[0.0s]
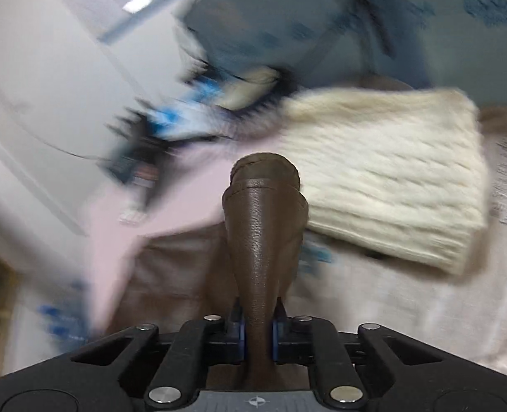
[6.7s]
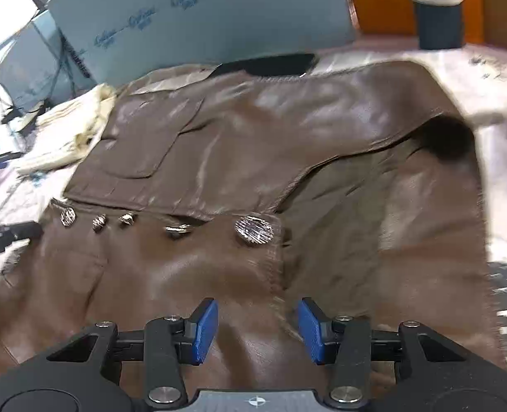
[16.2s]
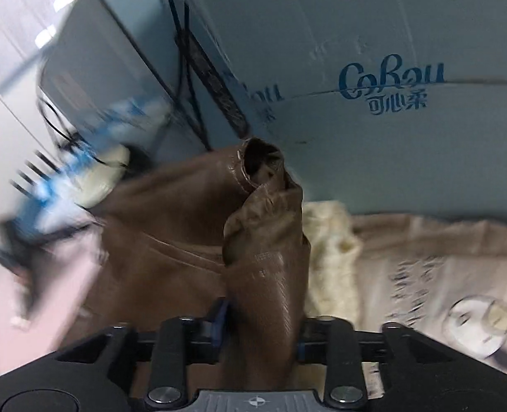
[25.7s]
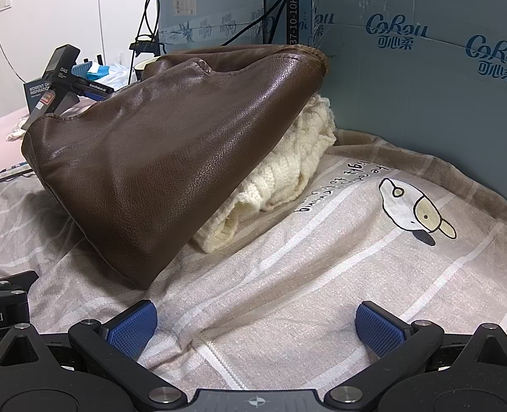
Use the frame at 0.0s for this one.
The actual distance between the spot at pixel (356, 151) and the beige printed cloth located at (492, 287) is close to 17.8 cm.
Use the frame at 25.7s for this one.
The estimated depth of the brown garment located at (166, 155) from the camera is 16.5 cm.
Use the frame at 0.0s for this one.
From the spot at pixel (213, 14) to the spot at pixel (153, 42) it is 166.9 cm.
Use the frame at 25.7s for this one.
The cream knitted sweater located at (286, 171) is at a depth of 19.5 cm.
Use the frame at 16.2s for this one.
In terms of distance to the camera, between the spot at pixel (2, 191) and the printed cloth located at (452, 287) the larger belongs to the spot at pixel (2, 191).
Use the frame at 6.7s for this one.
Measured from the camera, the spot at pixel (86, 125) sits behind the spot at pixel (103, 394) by 38.3 cm.
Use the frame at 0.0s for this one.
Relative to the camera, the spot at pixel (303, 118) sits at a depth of 36.0 cm.
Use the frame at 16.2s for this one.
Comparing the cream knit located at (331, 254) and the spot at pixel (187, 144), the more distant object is the spot at pixel (187, 144).
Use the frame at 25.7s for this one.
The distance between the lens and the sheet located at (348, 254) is 17.7 cm.
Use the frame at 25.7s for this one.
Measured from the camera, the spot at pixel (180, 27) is 55.3 cm away.
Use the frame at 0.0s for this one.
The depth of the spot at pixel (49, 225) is 141.8 cm.
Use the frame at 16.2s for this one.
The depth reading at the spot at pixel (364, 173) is 20.1 cm.
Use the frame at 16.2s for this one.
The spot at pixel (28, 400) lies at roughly 4.1 cm from the camera.
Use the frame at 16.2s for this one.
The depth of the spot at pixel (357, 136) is 17.9 cm.
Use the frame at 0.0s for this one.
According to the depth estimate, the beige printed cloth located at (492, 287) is 15.5 cm from the camera.
